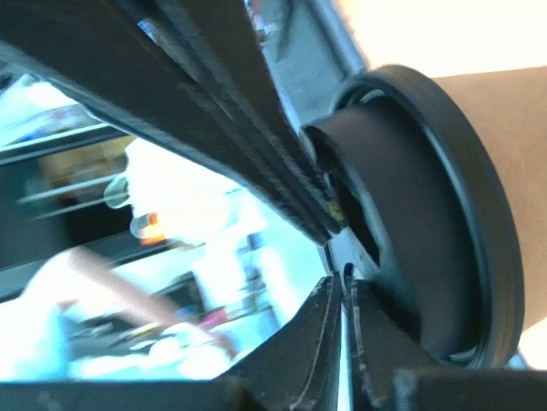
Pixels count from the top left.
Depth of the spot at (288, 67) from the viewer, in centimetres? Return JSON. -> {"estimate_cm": 45.7}
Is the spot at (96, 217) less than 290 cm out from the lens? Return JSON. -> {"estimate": false}
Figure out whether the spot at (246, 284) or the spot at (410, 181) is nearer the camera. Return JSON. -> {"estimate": "spot at (410, 181)"}
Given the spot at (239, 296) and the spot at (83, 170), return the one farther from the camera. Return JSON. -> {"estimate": "spot at (83, 170)"}
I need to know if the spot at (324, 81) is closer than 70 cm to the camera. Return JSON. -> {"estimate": true}
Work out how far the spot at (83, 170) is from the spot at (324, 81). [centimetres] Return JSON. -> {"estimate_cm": 477.6}
